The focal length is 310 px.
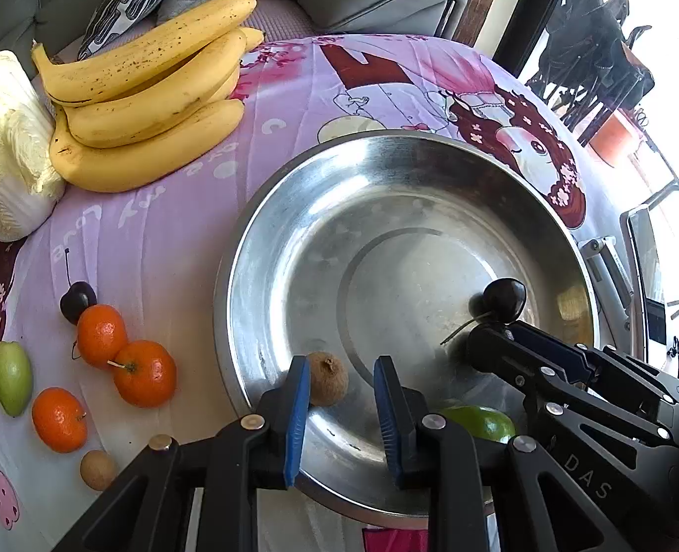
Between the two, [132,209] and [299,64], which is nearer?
[132,209]

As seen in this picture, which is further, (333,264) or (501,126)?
(501,126)

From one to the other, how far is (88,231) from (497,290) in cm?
28.7

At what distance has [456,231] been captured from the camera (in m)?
0.199

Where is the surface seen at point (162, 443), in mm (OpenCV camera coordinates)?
(-47, 44, 61)

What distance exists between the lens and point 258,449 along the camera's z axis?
69mm

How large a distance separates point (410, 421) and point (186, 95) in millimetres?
231

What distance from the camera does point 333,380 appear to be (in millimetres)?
136

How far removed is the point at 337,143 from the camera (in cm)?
17.6

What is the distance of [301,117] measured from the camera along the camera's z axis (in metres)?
0.230

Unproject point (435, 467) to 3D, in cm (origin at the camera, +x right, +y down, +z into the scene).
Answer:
(2.4, 4.8, 6.3)

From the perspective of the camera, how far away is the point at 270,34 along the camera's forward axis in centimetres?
31.7

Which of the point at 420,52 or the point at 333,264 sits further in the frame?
the point at 420,52

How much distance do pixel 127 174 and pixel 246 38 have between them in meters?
0.150

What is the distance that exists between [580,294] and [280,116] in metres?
0.269

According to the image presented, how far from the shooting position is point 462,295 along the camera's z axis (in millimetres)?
182

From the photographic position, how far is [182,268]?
0.549ft

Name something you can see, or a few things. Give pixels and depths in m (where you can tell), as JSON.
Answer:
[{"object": "steel bowl", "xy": [242, 254], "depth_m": 0.145}, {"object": "cherry", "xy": [77, 300], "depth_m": 0.134}, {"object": "green fruit", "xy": [12, 378]}, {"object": "small brown round fruit", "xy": [329, 378], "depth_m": 0.136}]
